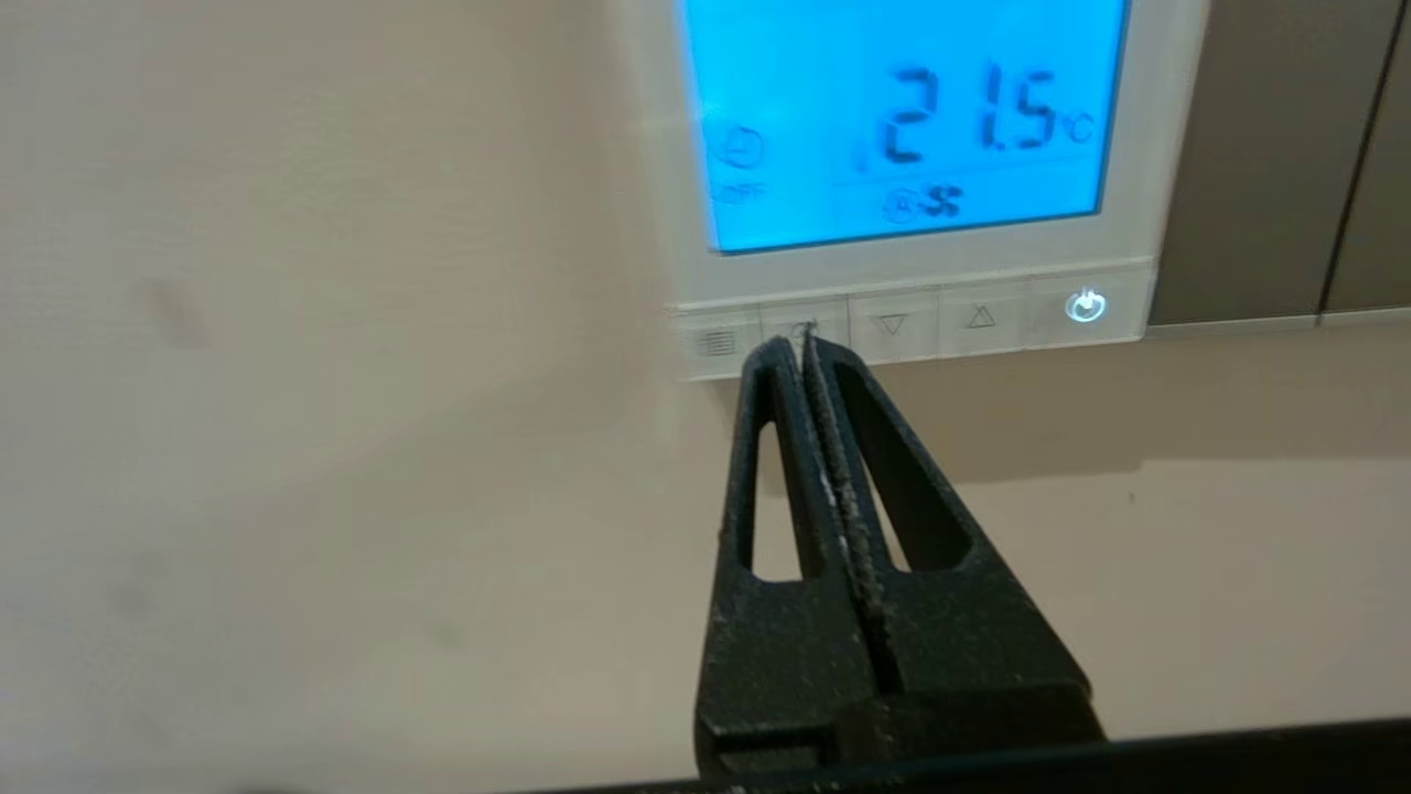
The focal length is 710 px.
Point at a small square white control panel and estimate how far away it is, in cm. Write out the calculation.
Location: (914, 270)
Edges: (660, 189), (1171, 189)
Size in the image = 1171 - 660 = 511 px
Actual size ~ 8.0 cm
Distance from the camera = focal length * actual size / size in the image = 710 * 8.0 / 511 = 11.1 cm
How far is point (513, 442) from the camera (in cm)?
16.0
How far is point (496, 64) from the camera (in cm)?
12.0
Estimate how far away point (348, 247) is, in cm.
13.8
